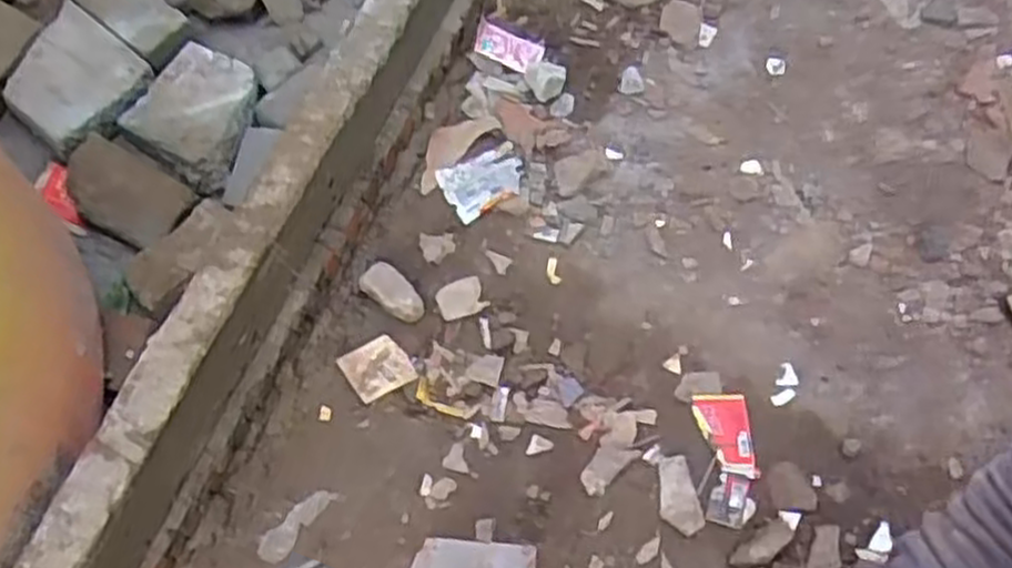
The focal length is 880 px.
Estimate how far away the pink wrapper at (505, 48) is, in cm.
171.5
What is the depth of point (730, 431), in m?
1.423
